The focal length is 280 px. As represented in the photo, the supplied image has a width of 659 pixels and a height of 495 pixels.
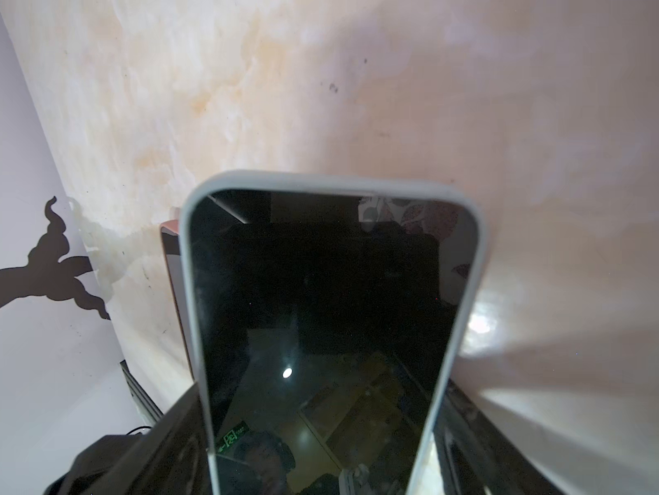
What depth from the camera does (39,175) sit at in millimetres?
449

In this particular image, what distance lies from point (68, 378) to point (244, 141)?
2.175 ft

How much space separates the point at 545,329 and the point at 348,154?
0.230ft

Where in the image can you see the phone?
[322,300]

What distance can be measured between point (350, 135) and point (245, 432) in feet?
0.31

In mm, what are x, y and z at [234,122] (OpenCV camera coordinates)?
(-43, -53, 121)

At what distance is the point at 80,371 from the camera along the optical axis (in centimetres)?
52.9

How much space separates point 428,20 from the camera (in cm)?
6.6

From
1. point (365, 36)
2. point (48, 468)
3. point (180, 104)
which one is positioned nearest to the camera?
point (365, 36)

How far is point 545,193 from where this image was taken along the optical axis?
0.06 meters

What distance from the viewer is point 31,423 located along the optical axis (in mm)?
483

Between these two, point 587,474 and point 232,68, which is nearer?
point 587,474

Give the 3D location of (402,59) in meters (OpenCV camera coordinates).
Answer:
(0.019, -0.047, 0.072)

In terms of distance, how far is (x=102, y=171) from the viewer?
0.27 metres

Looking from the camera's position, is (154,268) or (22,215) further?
(22,215)

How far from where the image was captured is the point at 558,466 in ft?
0.27

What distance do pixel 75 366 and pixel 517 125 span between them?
2.427 ft

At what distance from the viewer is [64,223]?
19.00 inches
